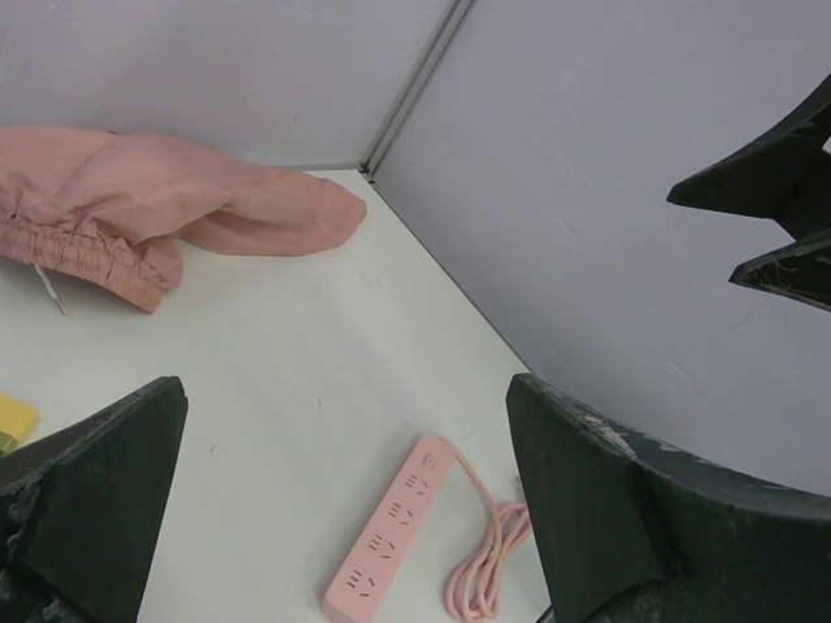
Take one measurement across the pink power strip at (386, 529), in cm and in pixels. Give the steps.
Actual size ≈ 4.4 cm
Endpoints: (369, 520), (411, 542)
Size in pixels = sqrt((411 - 369)^2 + (542 - 520)^2) = 47 px
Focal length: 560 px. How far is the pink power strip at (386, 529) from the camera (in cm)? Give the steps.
Distance = focal length * actual size / size in pixels = 560 * 4.4 / 47 = 52.4 cm
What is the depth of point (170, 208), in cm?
55.1
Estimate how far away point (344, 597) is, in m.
0.471
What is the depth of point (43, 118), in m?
0.632
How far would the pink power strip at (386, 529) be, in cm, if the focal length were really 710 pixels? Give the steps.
Distance = focal length * actual size / size in pixels = 710 * 4.4 / 47 = 66.5 cm
